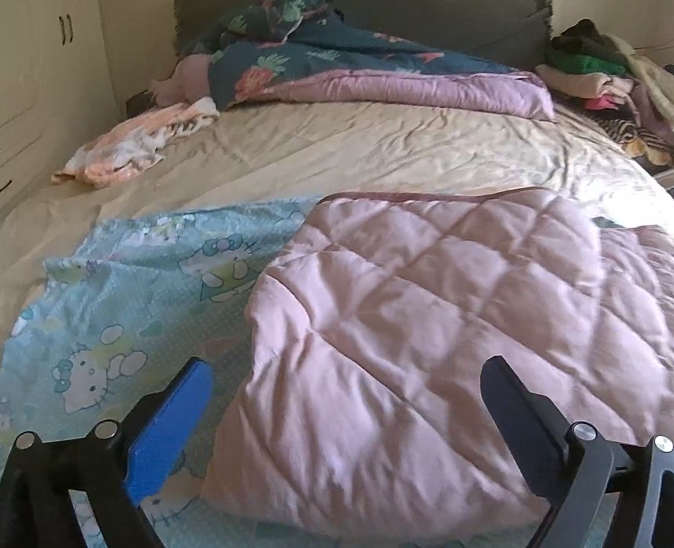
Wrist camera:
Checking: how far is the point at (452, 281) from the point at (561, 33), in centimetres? 206.4 cm
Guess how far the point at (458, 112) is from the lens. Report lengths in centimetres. 88.5 cm
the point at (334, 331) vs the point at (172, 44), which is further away the point at (172, 44)
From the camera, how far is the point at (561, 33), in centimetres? 118.3 cm
